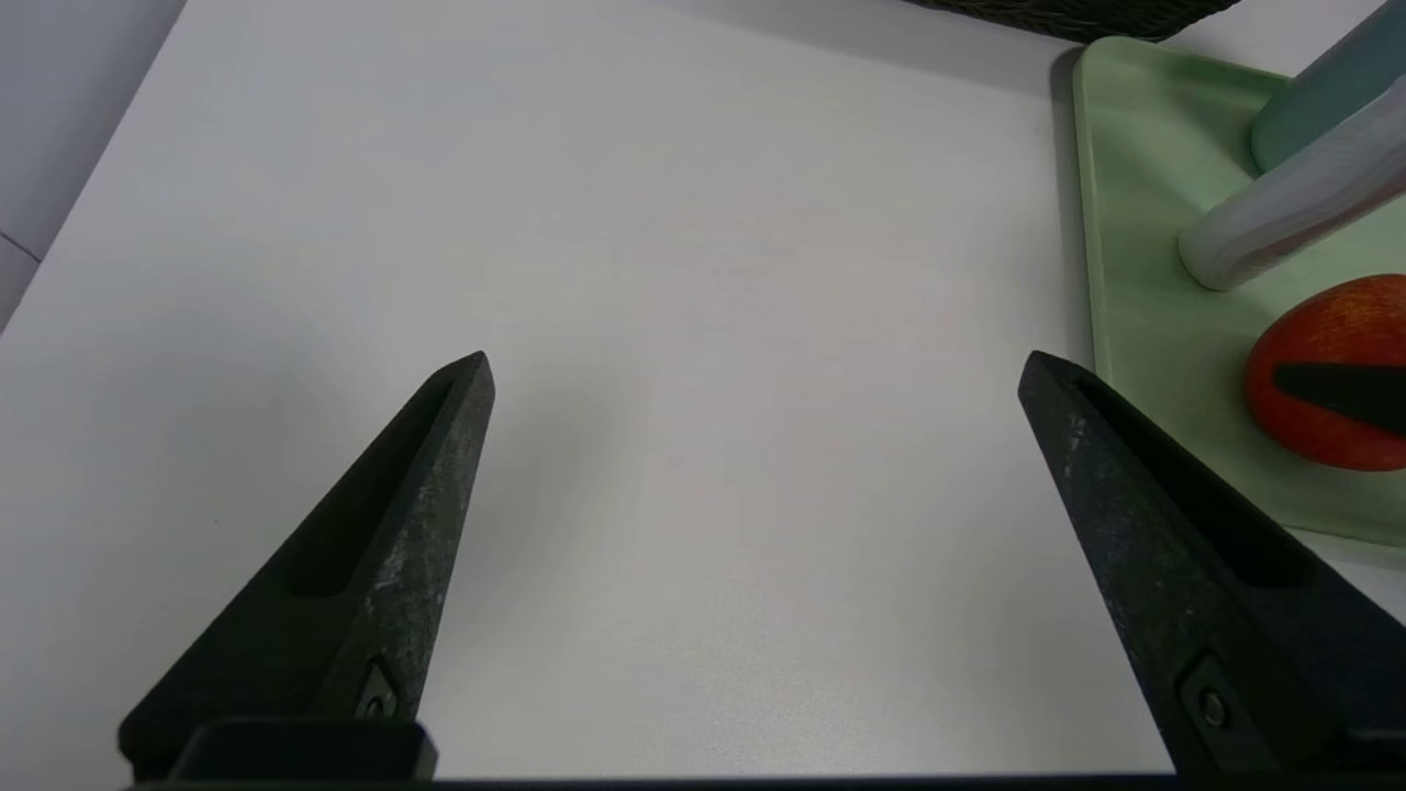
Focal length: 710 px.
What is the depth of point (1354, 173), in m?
0.274
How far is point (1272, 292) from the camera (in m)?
0.352
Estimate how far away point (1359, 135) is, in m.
0.270
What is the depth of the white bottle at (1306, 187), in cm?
29.2
